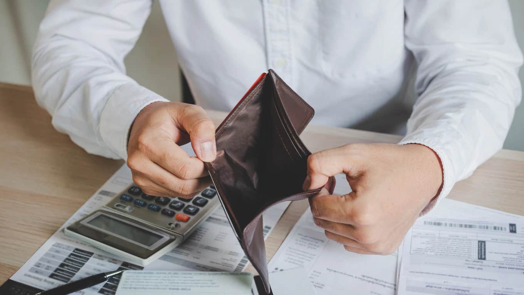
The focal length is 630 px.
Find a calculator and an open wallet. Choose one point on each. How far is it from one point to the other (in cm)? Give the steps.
Calculator: at (143, 223), depth: about 50.8 cm
Open wallet: at (262, 160), depth: about 48.3 cm
Offset across the image: about 10.9 cm
Depth offset = 50.8 - 48.3 = 2.5 cm
Total distance = sqrt(offset across the image^2 + depth offset^2) = sqrt(10.9^2 + 2.5^2) = 11.2 cm
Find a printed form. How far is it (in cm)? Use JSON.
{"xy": [94, 259], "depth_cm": 48.6}
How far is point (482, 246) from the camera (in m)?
0.479
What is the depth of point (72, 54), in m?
0.654
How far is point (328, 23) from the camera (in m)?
0.651
